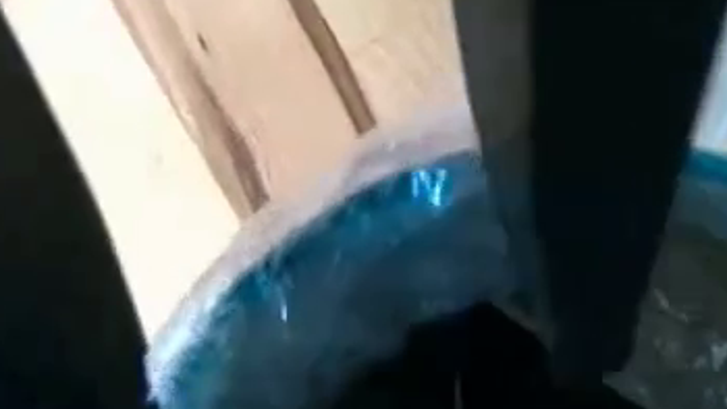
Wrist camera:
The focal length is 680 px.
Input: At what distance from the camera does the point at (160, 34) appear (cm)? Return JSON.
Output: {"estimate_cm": 16.3}
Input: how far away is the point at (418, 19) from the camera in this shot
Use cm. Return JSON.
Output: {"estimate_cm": 15.1}
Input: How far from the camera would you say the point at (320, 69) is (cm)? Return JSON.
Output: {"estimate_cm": 15.5}
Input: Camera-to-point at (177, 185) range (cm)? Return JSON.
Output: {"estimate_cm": 16.3}
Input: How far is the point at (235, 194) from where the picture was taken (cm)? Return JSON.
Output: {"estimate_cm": 16.0}
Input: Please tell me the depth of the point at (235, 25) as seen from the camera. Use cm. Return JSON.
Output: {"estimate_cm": 15.9}
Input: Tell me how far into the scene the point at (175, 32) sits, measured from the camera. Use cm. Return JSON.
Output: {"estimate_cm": 16.2}
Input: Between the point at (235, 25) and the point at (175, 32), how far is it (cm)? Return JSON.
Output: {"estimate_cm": 1.5}
